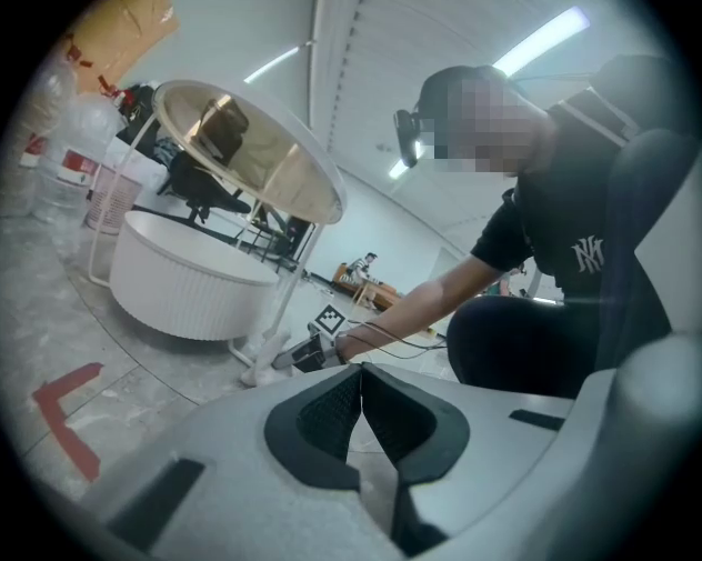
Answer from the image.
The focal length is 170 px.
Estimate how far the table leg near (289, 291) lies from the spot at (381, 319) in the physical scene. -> roughly 8.7 in
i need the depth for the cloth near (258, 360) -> roughly 12.3 in
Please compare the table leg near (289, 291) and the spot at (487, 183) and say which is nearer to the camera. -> the table leg near (289, 291)
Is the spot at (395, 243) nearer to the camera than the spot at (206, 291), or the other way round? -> the spot at (206, 291)
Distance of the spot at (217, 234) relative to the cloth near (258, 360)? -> roughly 86.5 in
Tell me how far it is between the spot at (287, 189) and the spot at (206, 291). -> roughly 13.0 in
